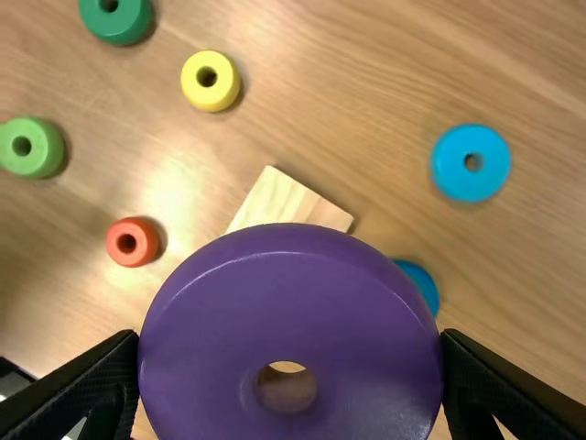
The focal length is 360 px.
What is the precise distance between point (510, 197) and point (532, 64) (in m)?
0.110

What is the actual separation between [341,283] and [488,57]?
30.2 centimetres

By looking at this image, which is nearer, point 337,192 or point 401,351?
point 401,351

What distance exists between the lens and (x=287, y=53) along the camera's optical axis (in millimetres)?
300

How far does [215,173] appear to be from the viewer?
31.2 cm

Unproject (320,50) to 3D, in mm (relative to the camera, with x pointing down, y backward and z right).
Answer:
(-144, -298, 28)

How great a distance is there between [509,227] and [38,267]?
1.393 feet

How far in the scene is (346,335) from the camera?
8.2 centimetres

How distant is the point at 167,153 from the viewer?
313mm

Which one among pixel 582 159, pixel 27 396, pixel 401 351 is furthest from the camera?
pixel 582 159

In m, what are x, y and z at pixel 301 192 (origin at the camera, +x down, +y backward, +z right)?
(-0.024, -0.290, 0.012)

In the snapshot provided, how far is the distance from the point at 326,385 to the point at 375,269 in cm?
3.1

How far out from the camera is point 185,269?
0.281ft

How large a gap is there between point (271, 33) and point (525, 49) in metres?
0.210

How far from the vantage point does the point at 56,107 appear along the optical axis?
0.315 metres

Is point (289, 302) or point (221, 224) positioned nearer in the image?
point (289, 302)

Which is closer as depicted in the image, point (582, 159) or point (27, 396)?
point (27, 396)

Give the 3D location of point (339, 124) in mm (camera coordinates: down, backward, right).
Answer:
(-83, -302, 44)

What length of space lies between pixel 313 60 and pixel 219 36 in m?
0.083

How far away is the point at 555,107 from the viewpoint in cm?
29.1

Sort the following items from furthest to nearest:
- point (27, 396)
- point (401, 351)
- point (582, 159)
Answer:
point (582, 159) > point (401, 351) > point (27, 396)

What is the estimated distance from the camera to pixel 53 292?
32.9cm

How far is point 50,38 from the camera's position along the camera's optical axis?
31.1 cm
